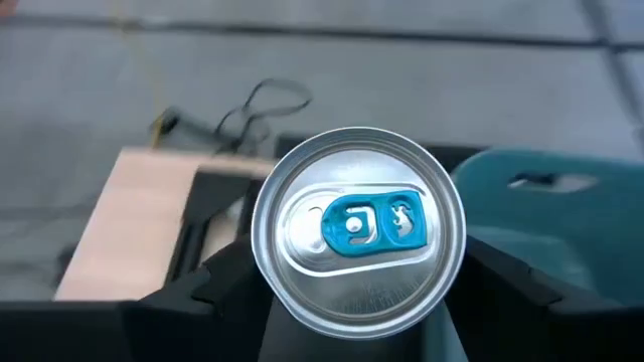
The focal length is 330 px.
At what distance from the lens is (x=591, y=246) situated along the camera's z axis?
29.0 centimetres

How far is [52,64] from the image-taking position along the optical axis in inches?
65.19

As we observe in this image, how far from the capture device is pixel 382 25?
1781mm

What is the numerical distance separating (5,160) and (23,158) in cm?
7.2

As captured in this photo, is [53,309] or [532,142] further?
[532,142]

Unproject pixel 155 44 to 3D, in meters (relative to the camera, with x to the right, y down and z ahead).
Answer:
(-0.906, -0.745, 1.725)

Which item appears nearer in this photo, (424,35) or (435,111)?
(435,111)

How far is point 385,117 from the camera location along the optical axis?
1492 millimetres

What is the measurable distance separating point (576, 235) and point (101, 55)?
2.104m

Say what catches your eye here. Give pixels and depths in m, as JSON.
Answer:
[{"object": "soda can", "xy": [357, 236], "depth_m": 0.081}]

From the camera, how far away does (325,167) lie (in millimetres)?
88

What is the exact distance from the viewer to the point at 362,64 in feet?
5.404

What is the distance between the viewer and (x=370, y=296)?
0.254ft

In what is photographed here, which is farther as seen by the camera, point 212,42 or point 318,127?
point 212,42

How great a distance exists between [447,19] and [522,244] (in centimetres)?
183.9

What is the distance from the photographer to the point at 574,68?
161.5 centimetres

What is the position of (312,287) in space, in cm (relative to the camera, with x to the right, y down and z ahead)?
(-0.3, 2.5, 8.0)

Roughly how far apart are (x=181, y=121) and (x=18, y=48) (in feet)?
3.530
